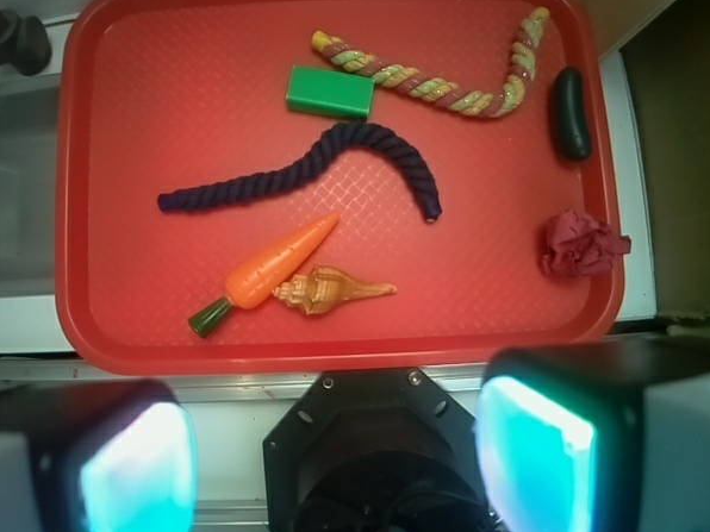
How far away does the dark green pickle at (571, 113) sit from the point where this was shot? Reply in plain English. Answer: The camera is 0.288 metres from the dark green pickle at (571, 113).
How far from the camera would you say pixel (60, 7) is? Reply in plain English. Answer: 0.286 metres.
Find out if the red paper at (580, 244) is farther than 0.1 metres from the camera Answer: Yes
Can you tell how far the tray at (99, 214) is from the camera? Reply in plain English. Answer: It's about 0.281 metres away.
